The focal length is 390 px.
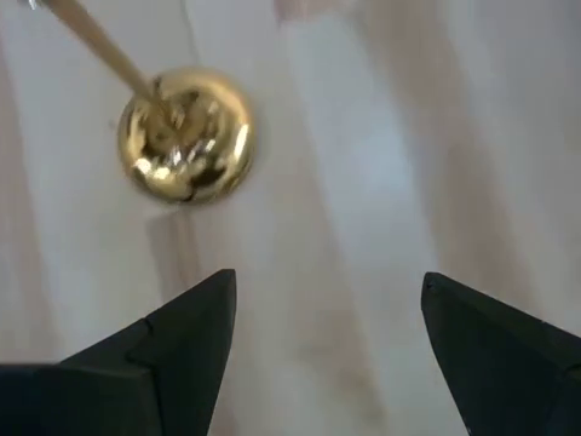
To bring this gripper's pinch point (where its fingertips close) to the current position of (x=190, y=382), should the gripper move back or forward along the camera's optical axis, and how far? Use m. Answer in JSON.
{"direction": "back", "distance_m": 0.036}

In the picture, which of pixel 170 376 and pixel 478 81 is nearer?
pixel 170 376

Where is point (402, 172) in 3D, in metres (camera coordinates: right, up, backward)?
(0.052, 0.021, -0.185)

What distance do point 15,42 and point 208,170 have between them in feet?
0.40

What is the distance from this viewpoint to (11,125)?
19.4 centimetres

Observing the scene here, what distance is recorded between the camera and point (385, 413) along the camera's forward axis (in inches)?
6.93

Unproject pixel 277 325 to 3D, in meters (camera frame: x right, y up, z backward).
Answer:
(-0.006, -0.049, -0.181)

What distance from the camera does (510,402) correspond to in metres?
0.07

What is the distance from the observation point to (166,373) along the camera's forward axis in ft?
0.20

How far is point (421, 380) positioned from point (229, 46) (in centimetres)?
18.2

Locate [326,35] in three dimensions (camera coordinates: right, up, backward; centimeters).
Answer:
(1.7, 8.9, -19.2)

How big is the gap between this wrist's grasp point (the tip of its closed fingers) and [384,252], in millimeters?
80

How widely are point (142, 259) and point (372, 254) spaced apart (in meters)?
0.11

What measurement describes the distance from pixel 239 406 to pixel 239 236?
0.08 metres

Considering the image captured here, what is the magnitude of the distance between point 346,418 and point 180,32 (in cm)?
19.9

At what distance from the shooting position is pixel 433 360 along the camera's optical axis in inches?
6.97

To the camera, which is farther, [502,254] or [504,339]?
[502,254]

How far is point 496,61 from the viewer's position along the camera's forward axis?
0.19 m

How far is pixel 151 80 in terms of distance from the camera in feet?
0.62

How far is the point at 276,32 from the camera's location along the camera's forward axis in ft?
0.63

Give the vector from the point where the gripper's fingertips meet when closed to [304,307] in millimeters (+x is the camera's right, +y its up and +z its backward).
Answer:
(-5, -22, -72)

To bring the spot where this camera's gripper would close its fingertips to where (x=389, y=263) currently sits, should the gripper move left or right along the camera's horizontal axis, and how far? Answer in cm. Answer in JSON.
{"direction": "right", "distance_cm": 3.4}

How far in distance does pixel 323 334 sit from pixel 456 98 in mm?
128

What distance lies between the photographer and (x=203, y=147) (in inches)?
7.08

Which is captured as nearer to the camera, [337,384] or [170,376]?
[170,376]
